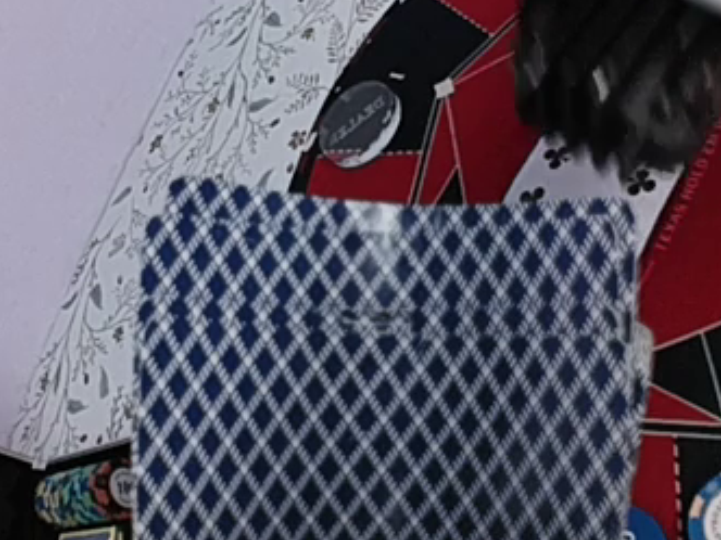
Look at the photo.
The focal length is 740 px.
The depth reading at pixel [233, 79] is 61 centimetres.
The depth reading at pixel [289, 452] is 7 centimetres.
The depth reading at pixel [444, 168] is 42 centimetres.
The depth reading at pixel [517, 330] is 7 centimetres.
